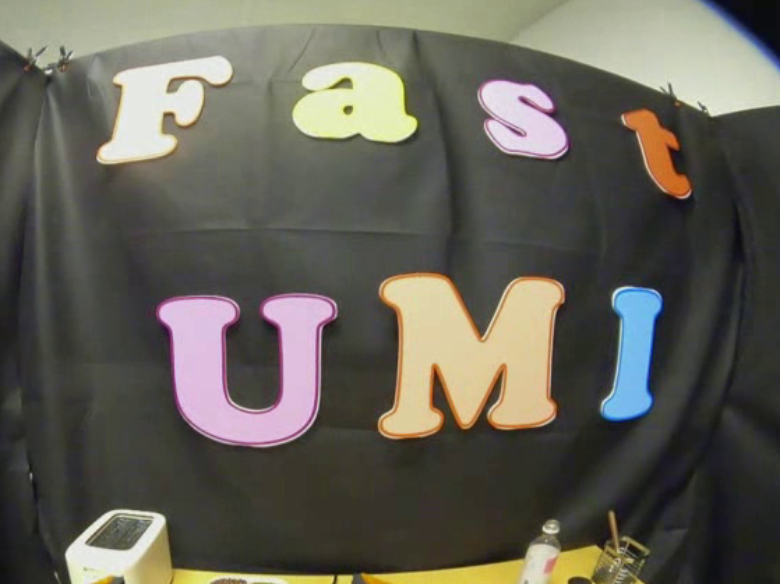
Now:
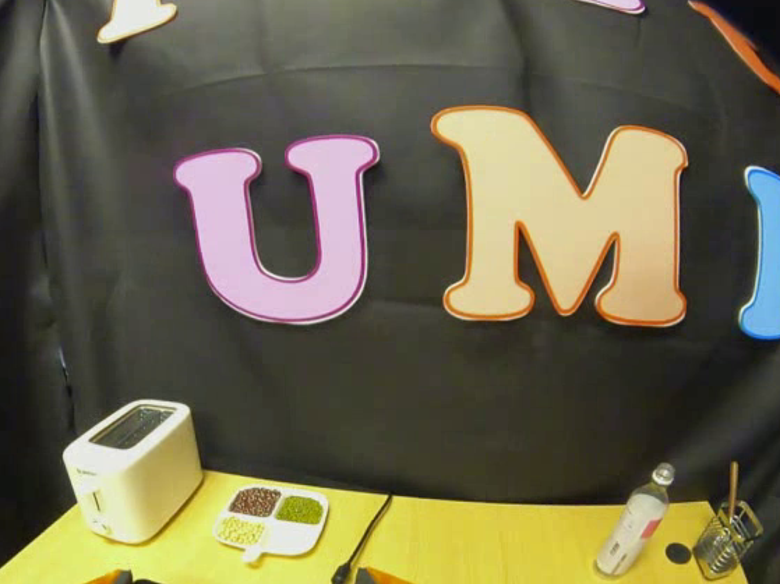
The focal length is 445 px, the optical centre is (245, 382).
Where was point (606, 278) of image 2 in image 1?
[495, 398]
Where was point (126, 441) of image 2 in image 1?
[119, 543]
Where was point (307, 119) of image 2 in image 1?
[281, 275]
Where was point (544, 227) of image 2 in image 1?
[452, 366]
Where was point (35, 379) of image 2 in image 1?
[4, 487]
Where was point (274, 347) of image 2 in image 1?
[235, 465]
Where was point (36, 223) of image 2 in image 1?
[16, 336]
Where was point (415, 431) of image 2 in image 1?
[352, 524]
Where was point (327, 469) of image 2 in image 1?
[279, 559]
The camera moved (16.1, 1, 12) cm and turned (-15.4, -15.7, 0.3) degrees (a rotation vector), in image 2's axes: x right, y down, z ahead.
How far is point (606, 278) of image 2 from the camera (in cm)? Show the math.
In image 1: (495, 398)
Lens distortion: too large to triangulate
Estimated depth ≈ 42.6 cm
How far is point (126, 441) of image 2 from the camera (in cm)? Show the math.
In image 1: (119, 543)
Lens distortion: too large to triangulate
Estimated depth ≈ 62.4 cm
